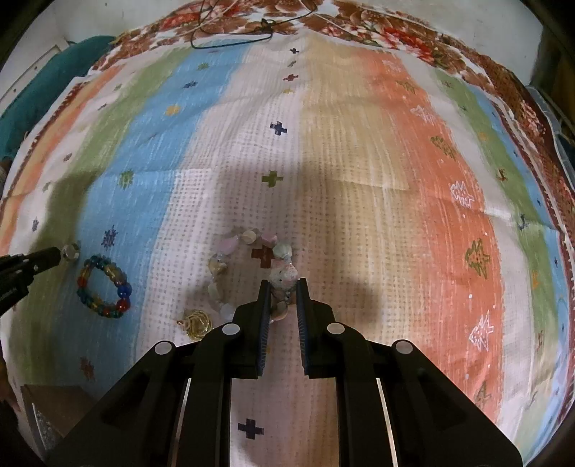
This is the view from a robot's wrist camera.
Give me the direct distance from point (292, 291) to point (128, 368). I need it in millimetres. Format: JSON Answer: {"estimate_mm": 132}
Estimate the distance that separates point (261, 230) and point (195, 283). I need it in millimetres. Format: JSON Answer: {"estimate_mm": 56}
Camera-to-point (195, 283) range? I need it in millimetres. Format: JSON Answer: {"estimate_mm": 131}
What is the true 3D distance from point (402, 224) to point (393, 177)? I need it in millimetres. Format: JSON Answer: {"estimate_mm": 45}
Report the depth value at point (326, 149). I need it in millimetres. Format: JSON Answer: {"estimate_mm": 176}
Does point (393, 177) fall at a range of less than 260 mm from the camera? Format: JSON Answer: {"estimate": true}
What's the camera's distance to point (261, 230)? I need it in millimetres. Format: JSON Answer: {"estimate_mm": 146}
